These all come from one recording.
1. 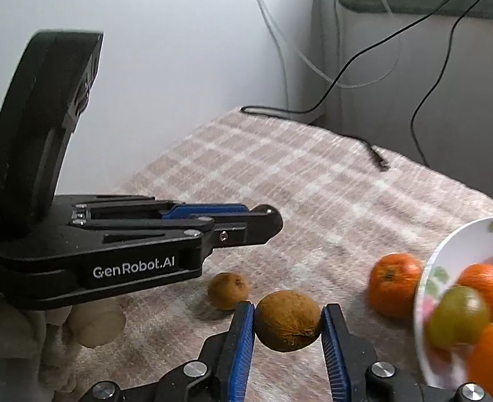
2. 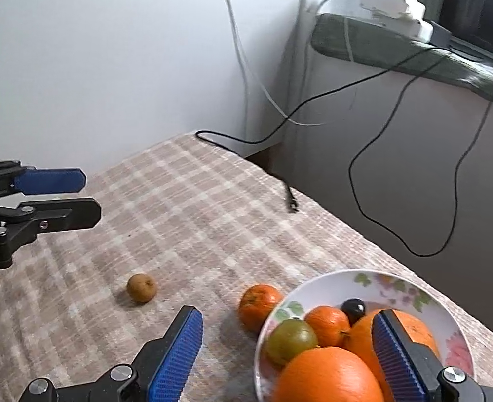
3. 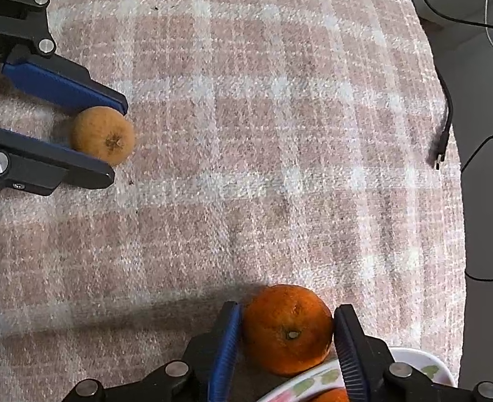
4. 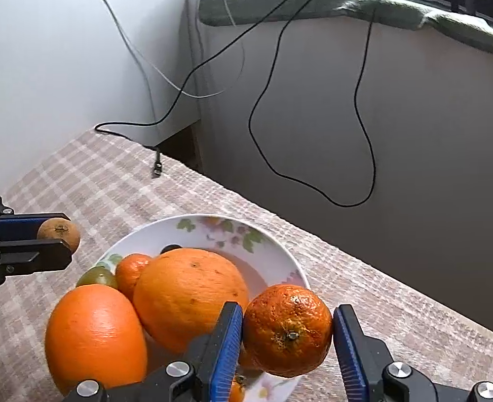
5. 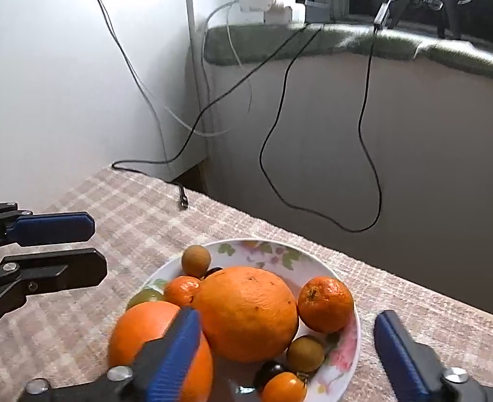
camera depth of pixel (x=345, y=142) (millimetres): 511
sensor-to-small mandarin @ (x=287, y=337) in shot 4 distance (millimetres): 103
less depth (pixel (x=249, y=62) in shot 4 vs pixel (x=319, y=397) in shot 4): pixel (x=319, y=397) in shot 4
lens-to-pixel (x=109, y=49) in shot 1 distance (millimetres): 297
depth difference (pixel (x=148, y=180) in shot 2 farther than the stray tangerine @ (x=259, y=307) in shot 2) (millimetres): 173
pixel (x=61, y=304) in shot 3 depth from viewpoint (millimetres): 112
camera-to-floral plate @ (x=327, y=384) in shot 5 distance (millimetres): 162
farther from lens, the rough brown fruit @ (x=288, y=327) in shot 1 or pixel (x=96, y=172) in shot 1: pixel (x=96, y=172) in shot 1
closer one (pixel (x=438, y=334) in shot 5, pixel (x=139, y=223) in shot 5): pixel (x=438, y=334) in shot 5
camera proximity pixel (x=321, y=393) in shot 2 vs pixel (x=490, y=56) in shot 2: pixel (x=321, y=393) in shot 2
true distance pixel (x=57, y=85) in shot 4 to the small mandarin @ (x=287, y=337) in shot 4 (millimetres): 535
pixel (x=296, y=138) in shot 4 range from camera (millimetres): 565
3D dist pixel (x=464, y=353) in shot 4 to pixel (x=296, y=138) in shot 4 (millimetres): 467
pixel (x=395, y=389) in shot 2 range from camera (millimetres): 75
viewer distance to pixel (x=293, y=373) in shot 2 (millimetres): 143
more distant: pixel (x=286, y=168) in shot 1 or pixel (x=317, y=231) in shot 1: pixel (x=286, y=168) in shot 1
